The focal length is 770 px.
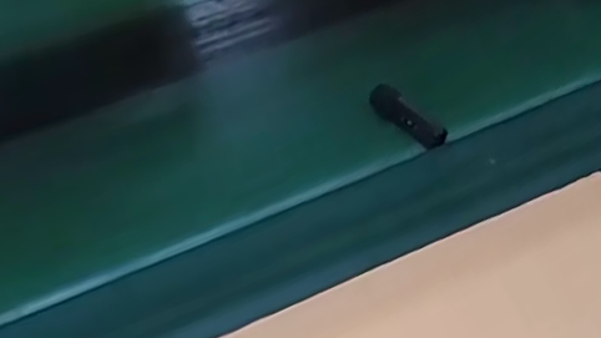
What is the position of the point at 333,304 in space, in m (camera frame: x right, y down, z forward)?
(0.020, 0.080, 0.450)

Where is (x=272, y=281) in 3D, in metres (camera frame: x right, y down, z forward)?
(-0.017, 0.071, 0.487)

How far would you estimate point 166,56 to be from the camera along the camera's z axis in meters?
0.858

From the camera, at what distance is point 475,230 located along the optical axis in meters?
0.480

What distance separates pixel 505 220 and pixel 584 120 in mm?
94

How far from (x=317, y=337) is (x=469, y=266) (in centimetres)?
10.5

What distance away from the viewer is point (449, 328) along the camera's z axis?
43.8 cm

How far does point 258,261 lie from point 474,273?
0.136 m

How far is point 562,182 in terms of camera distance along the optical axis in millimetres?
485

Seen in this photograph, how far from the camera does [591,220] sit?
18.15 inches

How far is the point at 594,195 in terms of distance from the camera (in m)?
0.472

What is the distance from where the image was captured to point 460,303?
44.8cm

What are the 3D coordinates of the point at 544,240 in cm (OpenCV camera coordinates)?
(15.2, 4.4, 46.3)

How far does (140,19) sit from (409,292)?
0.510 m

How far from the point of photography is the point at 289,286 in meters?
0.488

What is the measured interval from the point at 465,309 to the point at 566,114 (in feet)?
0.532

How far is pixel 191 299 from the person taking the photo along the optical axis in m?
0.480

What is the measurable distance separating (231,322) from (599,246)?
0.764 feet
